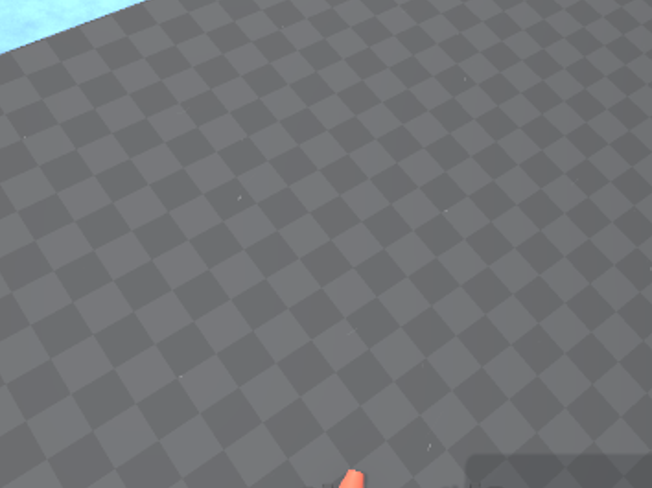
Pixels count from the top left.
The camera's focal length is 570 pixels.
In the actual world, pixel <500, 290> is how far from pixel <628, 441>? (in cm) around 9.3 cm
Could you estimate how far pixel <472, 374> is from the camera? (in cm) around 26.1 cm
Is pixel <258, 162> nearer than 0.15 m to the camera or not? no
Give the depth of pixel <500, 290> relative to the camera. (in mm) around 283 mm
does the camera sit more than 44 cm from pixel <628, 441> no
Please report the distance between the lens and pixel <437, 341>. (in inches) around 10.6 in
